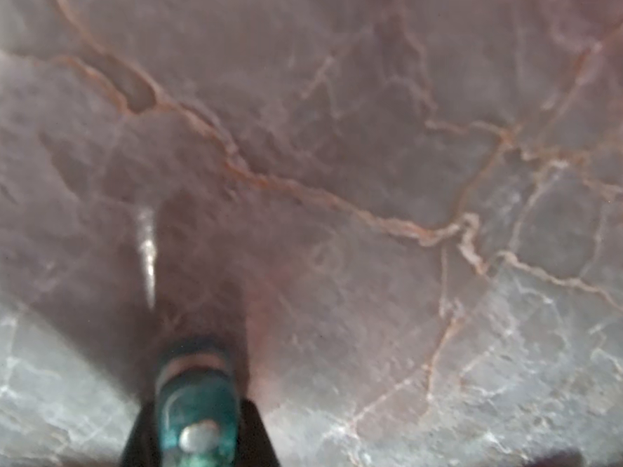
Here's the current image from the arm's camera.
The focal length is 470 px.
Does pixel (x=115, y=212) lie farther from the camera than pixel (x=69, y=393)?
Options: Yes | No
=> No
Give the 3D distance separating pixel (x=115, y=212) and pixel (x=224, y=400).
Options: 7.5 cm | 3.9 cm | 14.3 cm | 2.0 cm
=> 3.9 cm
What's the length of the vector from pixel (x=581, y=208) to pixel (x=69, y=393)?
Options: 9.4 cm | 17.2 cm
=> 9.4 cm
